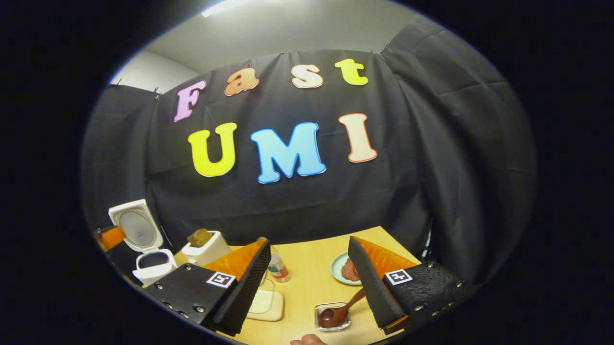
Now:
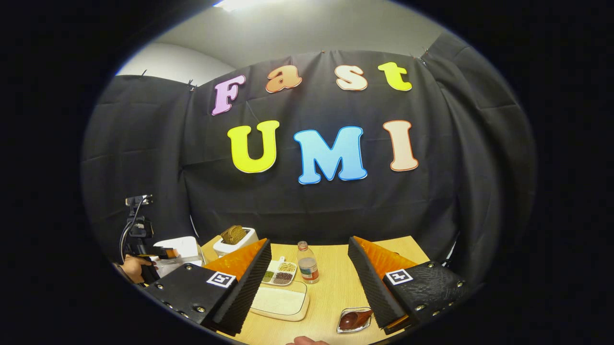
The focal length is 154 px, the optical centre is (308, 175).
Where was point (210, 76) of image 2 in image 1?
[175, 83]
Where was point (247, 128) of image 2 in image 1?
[206, 132]
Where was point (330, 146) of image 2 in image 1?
[286, 144]
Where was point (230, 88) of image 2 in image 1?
[191, 94]
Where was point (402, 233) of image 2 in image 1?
[371, 224]
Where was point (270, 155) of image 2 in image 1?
[229, 157]
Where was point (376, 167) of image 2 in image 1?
[334, 161]
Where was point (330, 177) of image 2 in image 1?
[289, 174]
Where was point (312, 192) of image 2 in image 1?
[273, 191]
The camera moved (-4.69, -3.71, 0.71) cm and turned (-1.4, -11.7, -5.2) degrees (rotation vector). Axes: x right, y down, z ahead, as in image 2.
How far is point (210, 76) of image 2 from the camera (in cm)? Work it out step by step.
In image 1: (175, 83)
Lens distortion: too large to triangulate
Depth ≈ 93.1 cm
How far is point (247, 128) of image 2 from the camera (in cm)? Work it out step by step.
In image 1: (206, 132)
Lens distortion: too large to triangulate
Depth ≈ 77.8 cm
